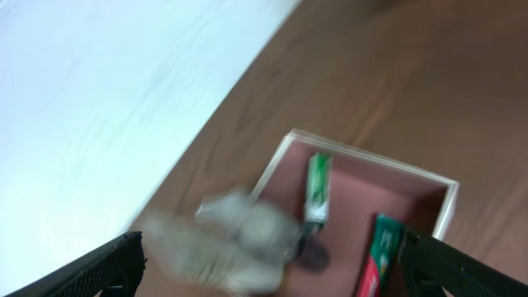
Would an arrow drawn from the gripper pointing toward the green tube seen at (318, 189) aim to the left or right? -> Right.
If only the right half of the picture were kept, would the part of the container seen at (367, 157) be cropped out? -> No.
